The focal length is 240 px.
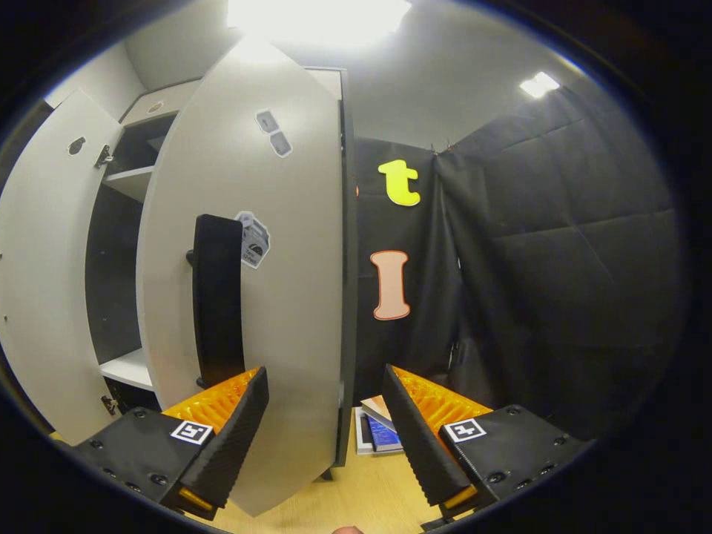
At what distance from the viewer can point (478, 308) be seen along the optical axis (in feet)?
2.983

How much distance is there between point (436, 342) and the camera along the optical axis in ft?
3.251

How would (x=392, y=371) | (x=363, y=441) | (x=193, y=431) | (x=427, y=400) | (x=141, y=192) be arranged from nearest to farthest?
(x=193, y=431) → (x=427, y=400) → (x=392, y=371) → (x=141, y=192) → (x=363, y=441)

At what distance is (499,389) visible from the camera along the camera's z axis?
72.5 centimetres

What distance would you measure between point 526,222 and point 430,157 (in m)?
0.695

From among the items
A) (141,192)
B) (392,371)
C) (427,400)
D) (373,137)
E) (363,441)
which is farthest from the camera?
(373,137)

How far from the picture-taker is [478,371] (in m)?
0.860

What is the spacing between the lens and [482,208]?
0.865 metres

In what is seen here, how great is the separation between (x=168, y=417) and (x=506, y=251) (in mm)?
970

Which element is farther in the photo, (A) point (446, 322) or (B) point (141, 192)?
(A) point (446, 322)

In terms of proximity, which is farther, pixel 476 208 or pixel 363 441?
pixel 476 208

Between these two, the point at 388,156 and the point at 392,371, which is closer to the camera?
the point at 392,371

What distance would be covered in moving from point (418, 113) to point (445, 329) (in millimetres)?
1338

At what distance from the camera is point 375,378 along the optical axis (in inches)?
36.53

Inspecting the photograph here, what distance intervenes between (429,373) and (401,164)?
1138 mm

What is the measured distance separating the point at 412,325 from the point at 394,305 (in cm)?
13.8

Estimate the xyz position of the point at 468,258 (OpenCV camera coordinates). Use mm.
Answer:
(495, -44, 961)

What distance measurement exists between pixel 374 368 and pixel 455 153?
3.941 feet

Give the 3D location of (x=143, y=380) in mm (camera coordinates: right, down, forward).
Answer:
(-370, 233, 245)

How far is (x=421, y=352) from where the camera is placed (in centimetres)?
97.8

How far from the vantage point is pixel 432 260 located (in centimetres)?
103.3

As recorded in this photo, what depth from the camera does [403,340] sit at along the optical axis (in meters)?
0.971

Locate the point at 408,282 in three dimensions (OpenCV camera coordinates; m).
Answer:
(0.225, 0.076, 0.998)
